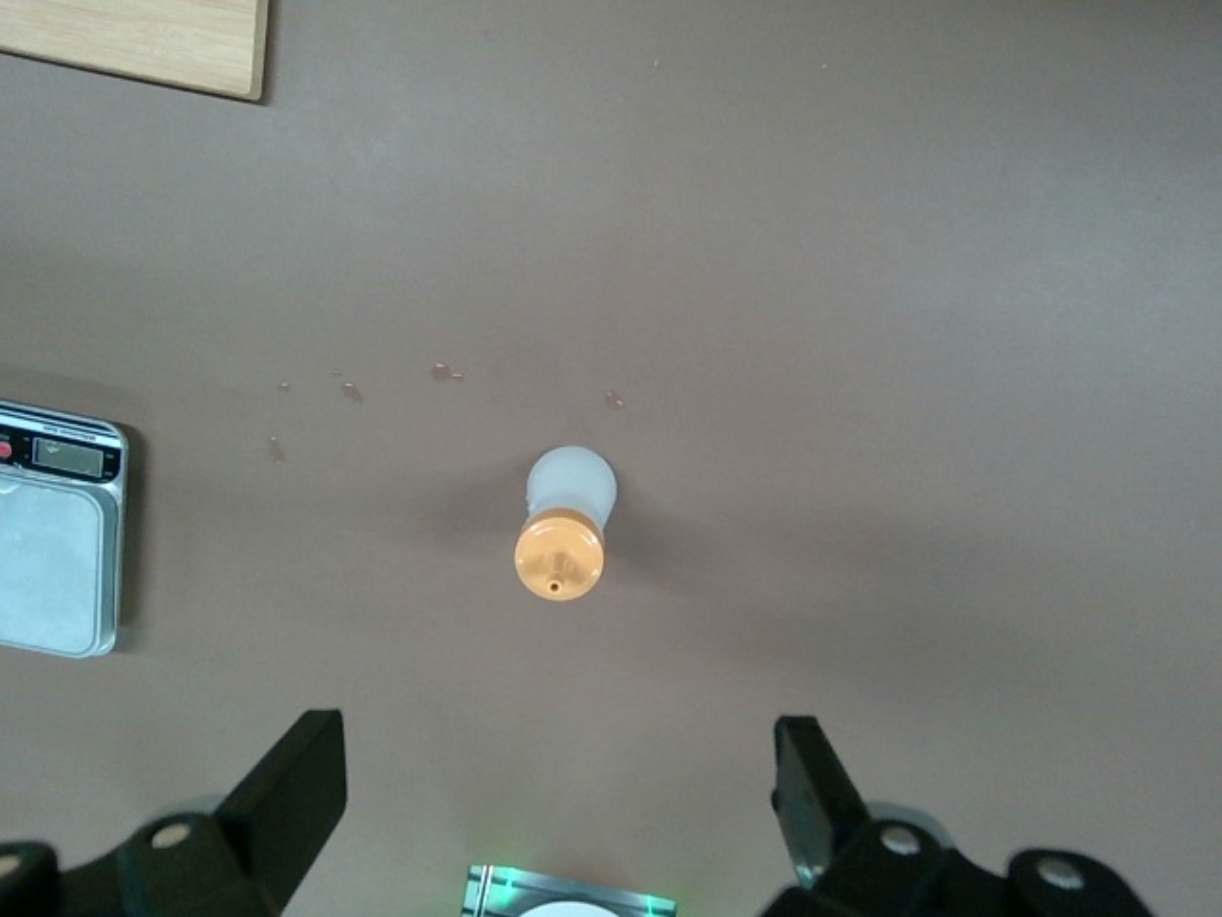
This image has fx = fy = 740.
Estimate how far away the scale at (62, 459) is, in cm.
60.3
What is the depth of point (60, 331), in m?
0.575
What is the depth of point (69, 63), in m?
0.527
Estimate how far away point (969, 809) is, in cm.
65.3
